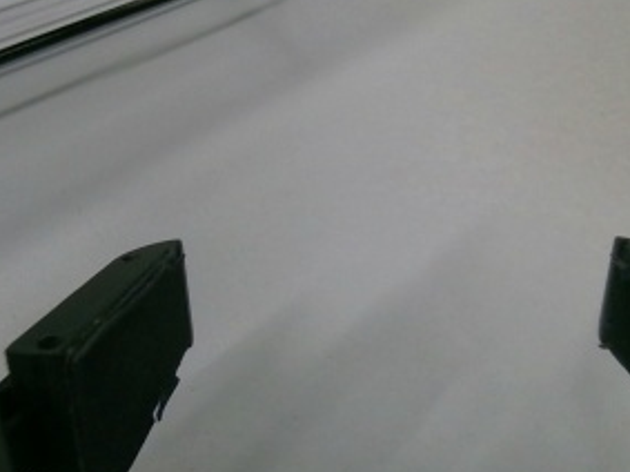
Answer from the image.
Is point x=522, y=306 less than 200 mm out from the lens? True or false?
True
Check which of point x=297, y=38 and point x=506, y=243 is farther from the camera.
Point x=297, y=38
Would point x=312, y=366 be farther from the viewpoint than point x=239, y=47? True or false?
False
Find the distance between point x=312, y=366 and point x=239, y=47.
~131 mm
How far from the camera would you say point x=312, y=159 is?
~164 mm
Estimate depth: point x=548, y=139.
~170 mm
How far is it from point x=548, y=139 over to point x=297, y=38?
~106 mm
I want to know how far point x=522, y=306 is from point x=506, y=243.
~21 mm
